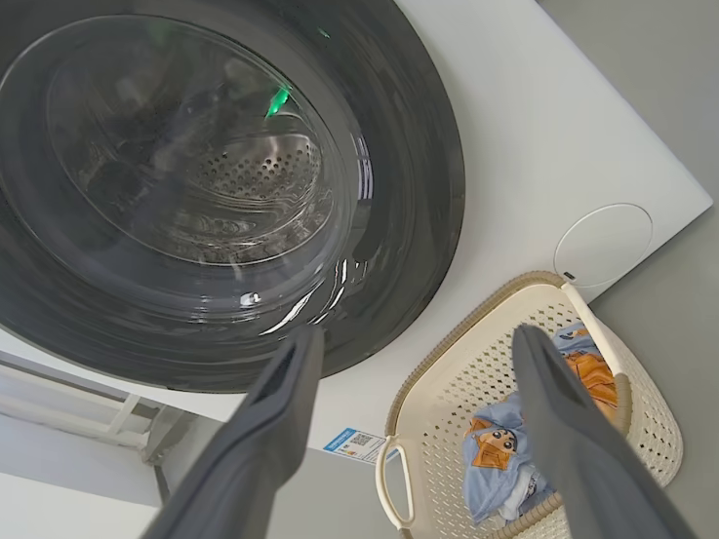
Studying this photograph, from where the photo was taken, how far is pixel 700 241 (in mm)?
467

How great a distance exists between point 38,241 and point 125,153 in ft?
0.38

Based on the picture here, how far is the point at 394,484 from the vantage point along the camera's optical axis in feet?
1.72

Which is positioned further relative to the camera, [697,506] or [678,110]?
[678,110]

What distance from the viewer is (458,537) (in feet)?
1.57

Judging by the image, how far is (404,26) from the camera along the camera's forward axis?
31.0cm

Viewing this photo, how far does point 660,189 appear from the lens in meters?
0.44

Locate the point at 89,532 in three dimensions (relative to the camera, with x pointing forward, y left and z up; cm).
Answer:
(143.7, 76.1, -74.7)

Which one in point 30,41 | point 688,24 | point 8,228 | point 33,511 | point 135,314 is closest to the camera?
point 30,41

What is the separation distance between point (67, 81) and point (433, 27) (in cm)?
27.9

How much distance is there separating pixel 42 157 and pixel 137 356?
20.5cm

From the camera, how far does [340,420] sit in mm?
633

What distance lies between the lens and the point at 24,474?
1427 mm

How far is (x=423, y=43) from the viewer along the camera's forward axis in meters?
0.35

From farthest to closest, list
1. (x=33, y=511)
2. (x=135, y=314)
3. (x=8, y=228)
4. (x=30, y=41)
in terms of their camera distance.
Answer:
(x=33, y=511) → (x=135, y=314) → (x=8, y=228) → (x=30, y=41)

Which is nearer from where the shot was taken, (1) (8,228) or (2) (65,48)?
(2) (65,48)

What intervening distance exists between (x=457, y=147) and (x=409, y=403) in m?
0.33

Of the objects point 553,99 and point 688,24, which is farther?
point 688,24

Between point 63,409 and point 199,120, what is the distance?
163.5cm

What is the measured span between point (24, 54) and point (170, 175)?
14.1 cm

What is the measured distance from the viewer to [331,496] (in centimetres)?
83.8

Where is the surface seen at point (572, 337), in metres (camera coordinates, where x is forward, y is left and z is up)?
(0.448, -0.204, -0.065)

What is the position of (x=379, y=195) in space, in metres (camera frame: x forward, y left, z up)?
(0.393, -0.017, 0.060)
